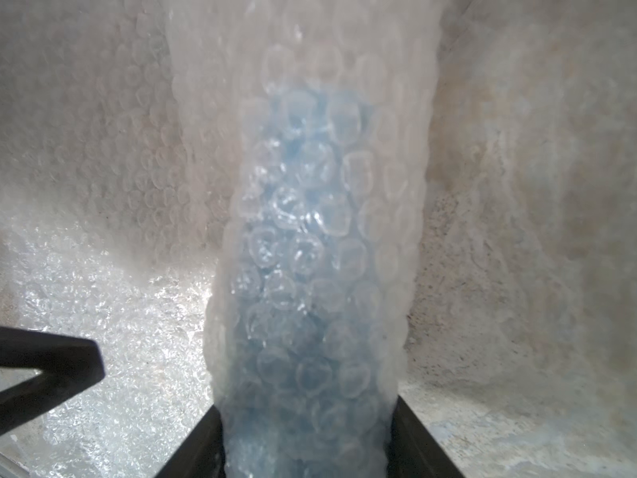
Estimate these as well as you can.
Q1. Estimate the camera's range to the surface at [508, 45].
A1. 10.1 centimeters.

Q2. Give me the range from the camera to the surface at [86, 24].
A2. 14.4 centimeters.

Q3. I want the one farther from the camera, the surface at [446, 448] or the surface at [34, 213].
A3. The surface at [34, 213].

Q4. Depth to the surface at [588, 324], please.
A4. 10.3 centimeters.

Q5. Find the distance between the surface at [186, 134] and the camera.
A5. 13.6 centimeters.

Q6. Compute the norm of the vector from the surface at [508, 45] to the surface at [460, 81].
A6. 1.8 centimeters.

